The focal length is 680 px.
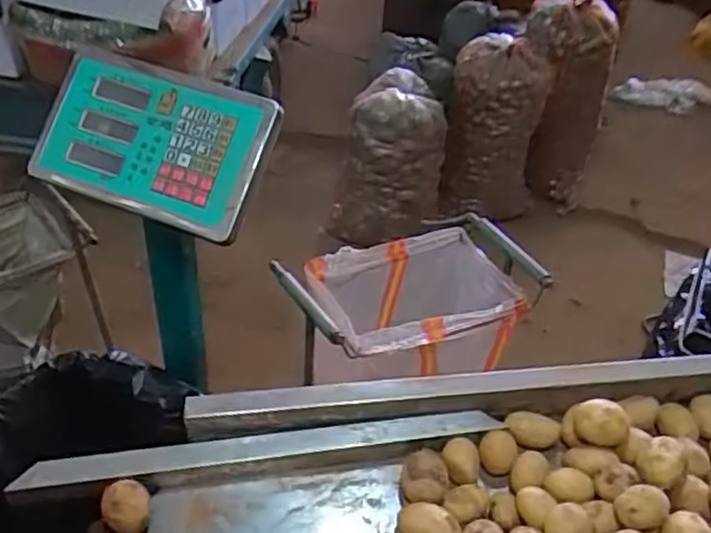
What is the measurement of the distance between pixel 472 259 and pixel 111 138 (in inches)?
21.69

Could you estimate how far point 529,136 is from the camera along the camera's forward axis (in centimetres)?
187.2

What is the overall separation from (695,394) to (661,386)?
0.125ft

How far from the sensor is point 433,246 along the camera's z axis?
105.8 centimetres

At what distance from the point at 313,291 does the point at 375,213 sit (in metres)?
0.983

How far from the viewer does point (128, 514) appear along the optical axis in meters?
0.550

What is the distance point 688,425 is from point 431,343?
340 mm

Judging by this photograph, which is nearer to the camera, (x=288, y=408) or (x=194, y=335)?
(x=288, y=408)

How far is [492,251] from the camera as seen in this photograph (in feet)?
3.307

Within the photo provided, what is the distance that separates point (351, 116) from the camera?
6.027ft

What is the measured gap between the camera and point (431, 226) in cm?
106.3

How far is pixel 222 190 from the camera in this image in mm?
639

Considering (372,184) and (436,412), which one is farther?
(372,184)

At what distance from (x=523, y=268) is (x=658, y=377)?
345 millimetres

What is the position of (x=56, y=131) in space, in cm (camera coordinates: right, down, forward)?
(-30.3, -13.7, 68.2)

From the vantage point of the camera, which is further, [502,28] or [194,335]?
[502,28]

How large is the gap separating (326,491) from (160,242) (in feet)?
1.252

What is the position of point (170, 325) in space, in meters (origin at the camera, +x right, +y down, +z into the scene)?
(-0.247, 0.078, 0.900)

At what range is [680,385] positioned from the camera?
67.5 cm

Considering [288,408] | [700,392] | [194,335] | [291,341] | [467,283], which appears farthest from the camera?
[291,341]

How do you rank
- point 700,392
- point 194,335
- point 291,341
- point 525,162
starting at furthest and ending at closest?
1. point 525,162
2. point 291,341
3. point 194,335
4. point 700,392

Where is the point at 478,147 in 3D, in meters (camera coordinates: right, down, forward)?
(0.339, -0.328, 1.865)

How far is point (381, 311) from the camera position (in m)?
1.049
